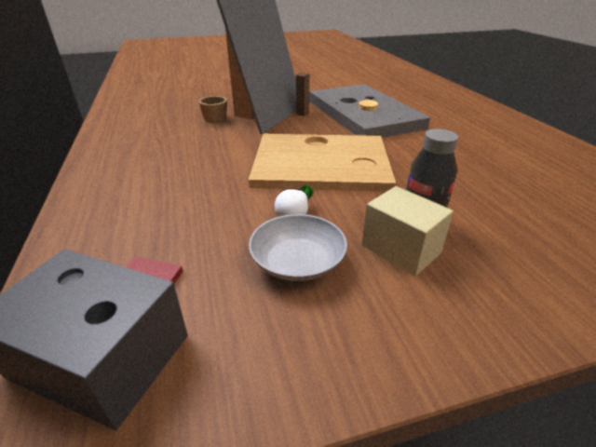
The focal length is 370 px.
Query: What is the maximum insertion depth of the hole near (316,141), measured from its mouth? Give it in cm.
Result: ~0.9cm
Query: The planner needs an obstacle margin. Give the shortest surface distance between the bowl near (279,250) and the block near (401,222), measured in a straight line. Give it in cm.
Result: ~2.5cm
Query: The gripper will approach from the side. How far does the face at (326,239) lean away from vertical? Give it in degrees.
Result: ~47°
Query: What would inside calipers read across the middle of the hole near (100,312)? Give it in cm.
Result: ~2.0cm
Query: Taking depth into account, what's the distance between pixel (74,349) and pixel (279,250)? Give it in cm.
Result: ~19.9cm
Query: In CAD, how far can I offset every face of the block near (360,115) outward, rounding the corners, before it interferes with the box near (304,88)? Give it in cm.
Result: ~2.9cm
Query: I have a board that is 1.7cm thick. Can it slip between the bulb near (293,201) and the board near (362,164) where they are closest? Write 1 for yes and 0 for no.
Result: 1
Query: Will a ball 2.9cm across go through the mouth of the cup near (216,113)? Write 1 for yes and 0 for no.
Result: 1
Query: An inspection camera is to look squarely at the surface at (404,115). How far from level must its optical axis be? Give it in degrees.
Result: ~90°
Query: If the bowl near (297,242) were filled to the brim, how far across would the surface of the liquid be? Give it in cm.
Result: ~8.9cm
